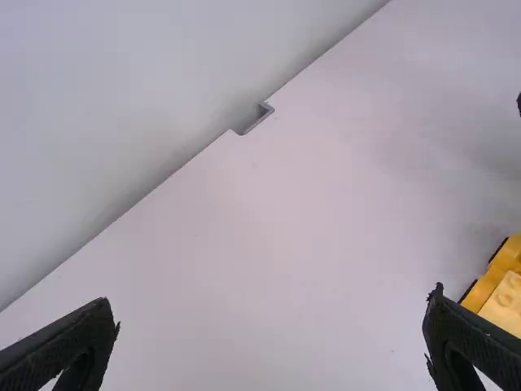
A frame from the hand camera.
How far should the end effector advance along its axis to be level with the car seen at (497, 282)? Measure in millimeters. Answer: Around 118 millimeters
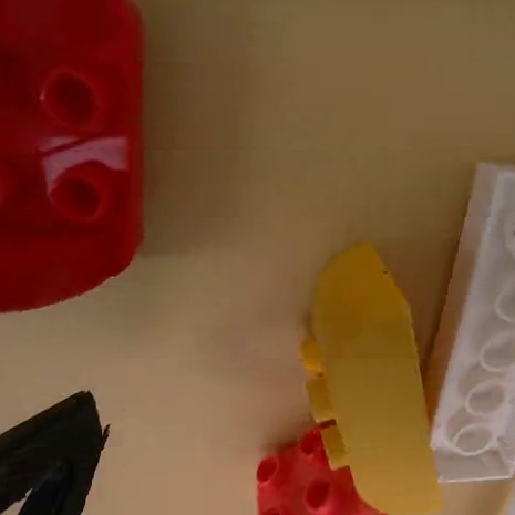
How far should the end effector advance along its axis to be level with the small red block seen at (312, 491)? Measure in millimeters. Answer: Around 7 millimeters
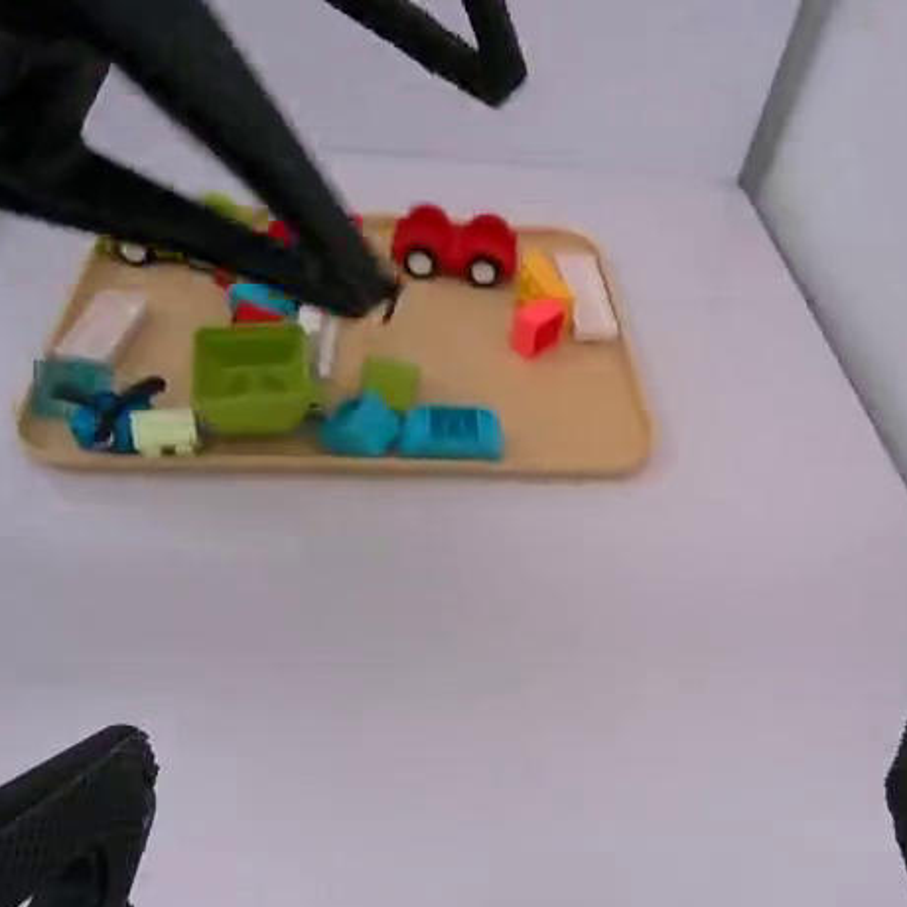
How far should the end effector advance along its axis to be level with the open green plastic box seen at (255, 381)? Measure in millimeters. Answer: Around 378 millimeters
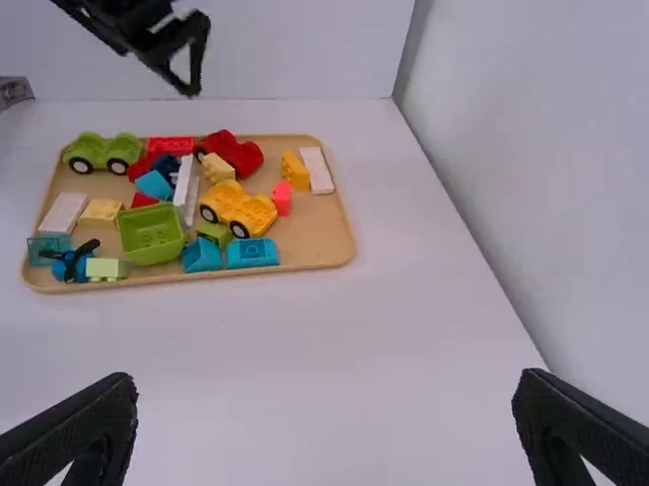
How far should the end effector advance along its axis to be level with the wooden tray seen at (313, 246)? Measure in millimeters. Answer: Around 393 millimeters
